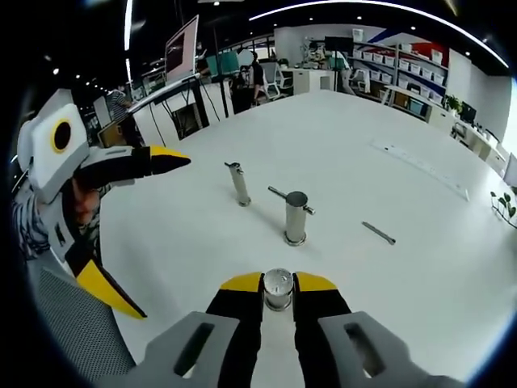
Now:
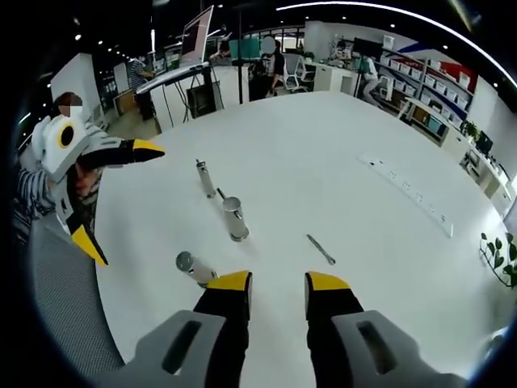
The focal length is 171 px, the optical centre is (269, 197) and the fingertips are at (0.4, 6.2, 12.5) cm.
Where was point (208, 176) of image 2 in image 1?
[243, 180]
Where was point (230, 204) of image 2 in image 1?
[295, 199]
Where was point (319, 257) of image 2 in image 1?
[378, 240]
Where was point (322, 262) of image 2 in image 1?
[382, 244]
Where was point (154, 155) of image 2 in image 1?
[177, 164]
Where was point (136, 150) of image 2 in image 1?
[155, 158]
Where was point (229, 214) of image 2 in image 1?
[295, 212]
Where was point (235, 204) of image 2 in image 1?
[301, 199]
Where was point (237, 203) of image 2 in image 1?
[303, 197]
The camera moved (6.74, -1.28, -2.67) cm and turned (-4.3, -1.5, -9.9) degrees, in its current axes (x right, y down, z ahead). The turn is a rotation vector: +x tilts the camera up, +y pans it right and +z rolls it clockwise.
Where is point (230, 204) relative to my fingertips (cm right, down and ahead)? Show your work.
Match in image 1: (295, 199)
Lens distortion: small
Without the rotation = (295, 199) rotated by (4.3, 1.5, 9.9) degrees = (300, 191)
Disparity in x = 300 − 230 = 70 px
Pixels from centre = 300 − 269 = 31 px
Depth = (focal length × move right − pixels from centre × move ahead) ÷ disparity = (171 × 6.74 − 31 × (-2.67)) ÷ 70 = (1152.54 − (-82.77)) ÷ 70 = 1235.31 ÷ 70 = 17.6 cm
Right of the camera = (x − centre x) × depth ÷ focal length = (230 − 269) × 17.6 ÷ 171 = -4.0 cm
Down from the camera = (y − centre y) × depth ÷ focal length = (204 − 197) × 17.6 ÷ 171 = 0.7 cm
Offset = (right, down, depth) − fingertips = (-4.0, 0.7, 17.6) − (0.4, 6.2, 12.5) = (-4.4, -5.5, 5.1) cm
Between the fingers? no
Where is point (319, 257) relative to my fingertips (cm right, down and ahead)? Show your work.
Match in image 1: (378, 240)
Lens distortion: too large to triangulate
Depth ≈ 20.2 cm
Right of the camera ≈ 6.4 cm
Down from the camera ≈ 7.6 cm
Offset = (right, down, depth) − fingertips = (6.4, 7.6, 20.2) − (0.4, 6.2, 12.5) = (6.0, 1.4, 7.7) cm
Between the fingers? no
